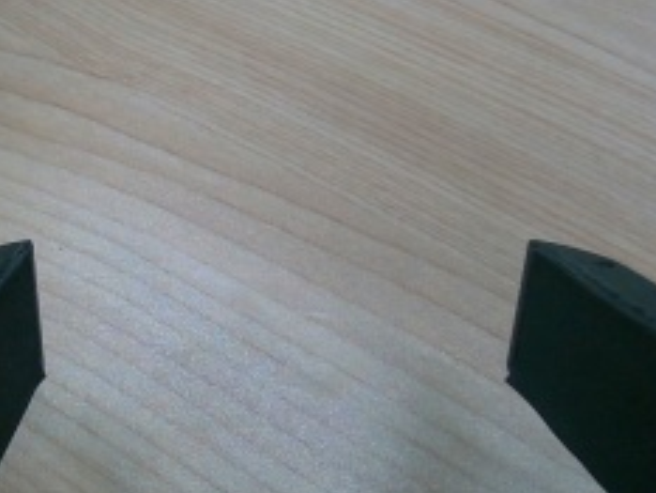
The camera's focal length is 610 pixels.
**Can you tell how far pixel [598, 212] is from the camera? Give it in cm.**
It's 15.6cm away.

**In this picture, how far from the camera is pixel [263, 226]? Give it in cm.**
Its depth is about 14.4cm.

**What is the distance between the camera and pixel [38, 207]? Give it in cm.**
Maybe 14.0cm.

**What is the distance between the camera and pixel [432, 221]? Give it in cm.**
Close to 15.0cm.

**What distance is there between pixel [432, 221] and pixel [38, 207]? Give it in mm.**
~95mm

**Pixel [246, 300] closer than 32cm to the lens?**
yes

